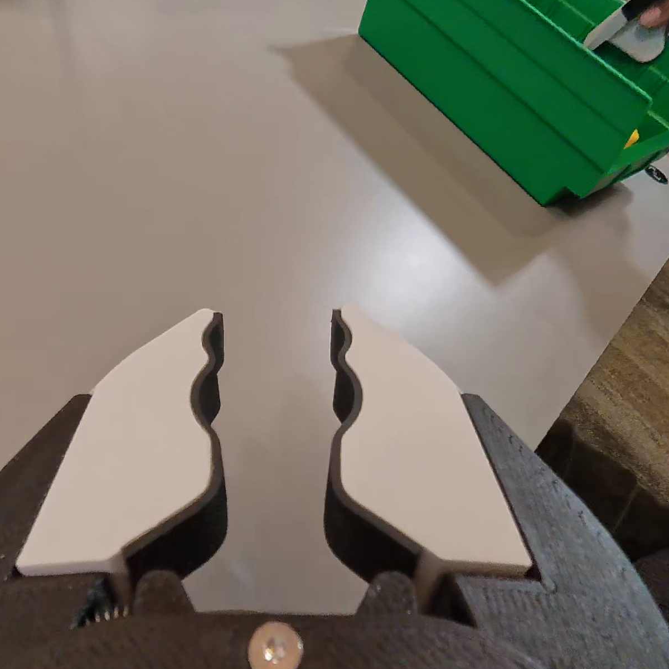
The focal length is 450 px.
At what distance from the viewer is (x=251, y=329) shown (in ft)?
0.758

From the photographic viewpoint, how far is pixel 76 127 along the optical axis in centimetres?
25.8

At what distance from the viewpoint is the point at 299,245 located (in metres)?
0.279

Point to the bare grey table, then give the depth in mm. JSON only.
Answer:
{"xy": [38, 187], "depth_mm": 224}

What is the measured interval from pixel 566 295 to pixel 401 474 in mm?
330

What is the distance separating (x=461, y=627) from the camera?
53mm

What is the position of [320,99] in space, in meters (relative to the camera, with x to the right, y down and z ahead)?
(-0.015, -0.197, 0.382)

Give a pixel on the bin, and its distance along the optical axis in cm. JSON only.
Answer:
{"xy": [501, 65], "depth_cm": 40.2}

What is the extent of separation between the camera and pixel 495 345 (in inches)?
11.74

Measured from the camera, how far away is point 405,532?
0.067 m

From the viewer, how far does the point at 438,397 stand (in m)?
0.095

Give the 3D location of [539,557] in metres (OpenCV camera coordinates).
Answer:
(0.028, 0.031, 0.066)

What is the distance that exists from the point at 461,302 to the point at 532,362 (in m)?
0.058

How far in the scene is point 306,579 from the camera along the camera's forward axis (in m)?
0.177
